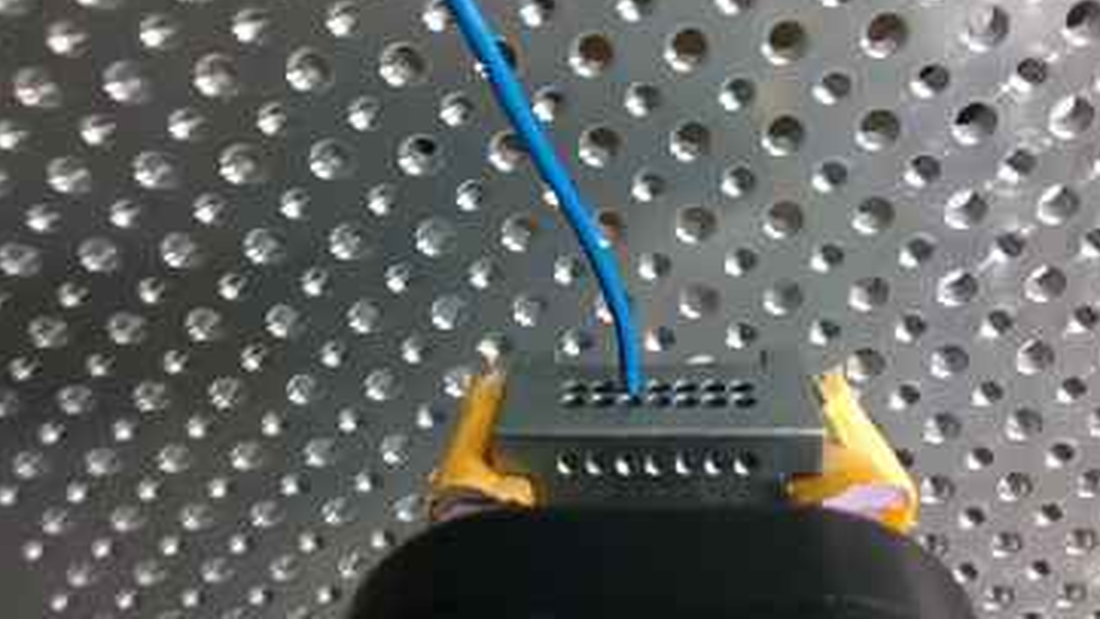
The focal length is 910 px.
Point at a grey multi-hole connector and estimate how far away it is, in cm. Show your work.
Pixel: (705, 440)
Edges: (494, 432), (823, 428)
Size in pixels = sqrt((823 - 494)^2 + (432 - 428)^2) = 329 px
True size: about 4.1 cm
Distance = focal length * true size / size in pixels = 910 * 4.1 / 329 = 11.3 cm
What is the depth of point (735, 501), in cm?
11.6
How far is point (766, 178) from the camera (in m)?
0.204
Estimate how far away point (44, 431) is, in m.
0.243
